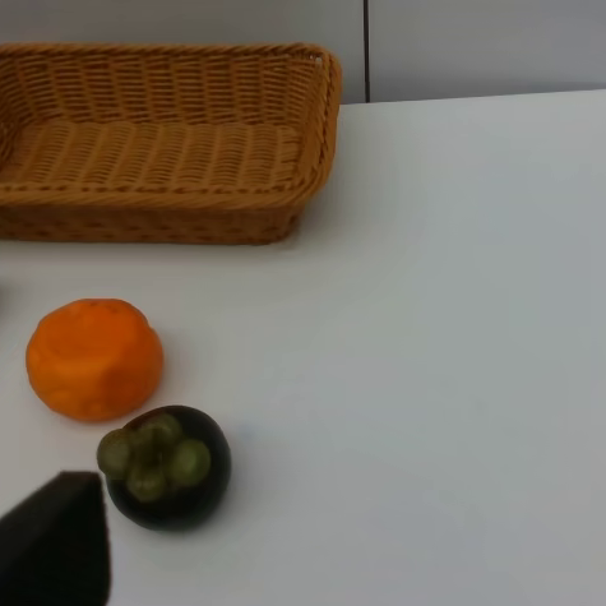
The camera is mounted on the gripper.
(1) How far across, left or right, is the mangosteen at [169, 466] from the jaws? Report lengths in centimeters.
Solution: left by 8.9
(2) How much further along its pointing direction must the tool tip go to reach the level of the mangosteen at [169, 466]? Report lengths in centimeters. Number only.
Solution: 22.0
